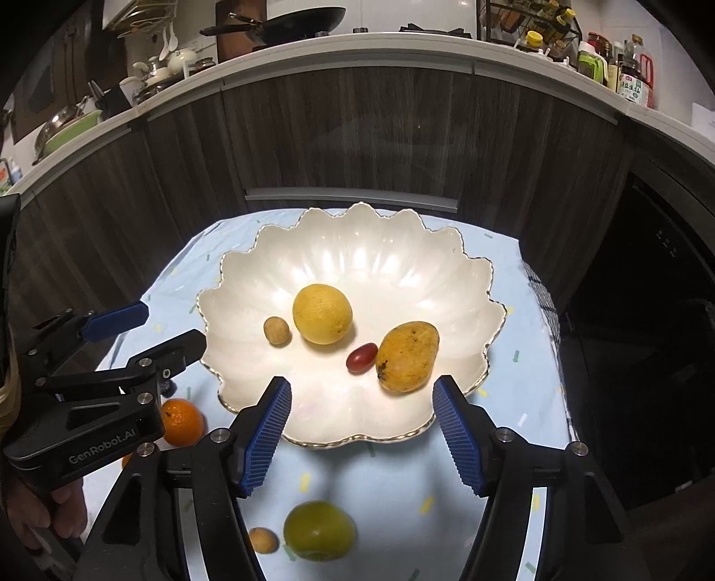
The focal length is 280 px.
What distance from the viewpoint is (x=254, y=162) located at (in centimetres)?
61.4

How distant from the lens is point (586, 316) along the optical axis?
1.794 feet

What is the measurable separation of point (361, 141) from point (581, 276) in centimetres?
66.3

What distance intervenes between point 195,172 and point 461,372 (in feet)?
2.864

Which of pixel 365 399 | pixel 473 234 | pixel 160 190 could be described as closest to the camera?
pixel 365 399

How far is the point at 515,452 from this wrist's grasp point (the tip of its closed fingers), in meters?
0.079

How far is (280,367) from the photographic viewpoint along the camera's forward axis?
25.0cm

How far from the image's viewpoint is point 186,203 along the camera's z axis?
75.4cm

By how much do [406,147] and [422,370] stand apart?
50.7 cm

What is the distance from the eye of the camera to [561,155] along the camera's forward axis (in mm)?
412

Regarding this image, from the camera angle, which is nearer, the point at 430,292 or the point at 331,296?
the point at 331,296

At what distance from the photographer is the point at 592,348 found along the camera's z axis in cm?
50.2

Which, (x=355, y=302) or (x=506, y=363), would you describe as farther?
(x=355, y=302)

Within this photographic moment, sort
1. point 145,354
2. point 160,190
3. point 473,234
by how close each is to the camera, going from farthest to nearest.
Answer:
point 160,190
point 473,234
point 145,354

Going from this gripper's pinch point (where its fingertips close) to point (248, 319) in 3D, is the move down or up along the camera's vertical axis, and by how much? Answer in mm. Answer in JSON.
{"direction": "up", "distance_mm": 25}

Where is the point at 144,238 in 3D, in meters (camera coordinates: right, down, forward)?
(-0.742, -0.239, 0.707)

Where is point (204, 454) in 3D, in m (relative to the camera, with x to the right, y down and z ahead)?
(-0.046, 0.043, 0.063)

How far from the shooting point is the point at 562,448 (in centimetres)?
17.2

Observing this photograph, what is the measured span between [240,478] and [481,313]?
220 mm

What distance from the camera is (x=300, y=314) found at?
0.788 feet

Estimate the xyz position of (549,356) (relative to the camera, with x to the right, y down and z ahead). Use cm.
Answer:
(19.4, 5.0, 23.4)

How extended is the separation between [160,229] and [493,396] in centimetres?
107.1

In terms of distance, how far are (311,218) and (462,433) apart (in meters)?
0.304

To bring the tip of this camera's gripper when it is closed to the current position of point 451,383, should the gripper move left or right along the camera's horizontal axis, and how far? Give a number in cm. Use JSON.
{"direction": "right", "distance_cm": 3.6}

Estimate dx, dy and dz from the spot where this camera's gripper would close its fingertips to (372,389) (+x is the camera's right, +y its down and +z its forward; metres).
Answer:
(0.008, 0.034, 0.103)

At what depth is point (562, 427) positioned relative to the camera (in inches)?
7.26

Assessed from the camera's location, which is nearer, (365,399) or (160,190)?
(365,399)
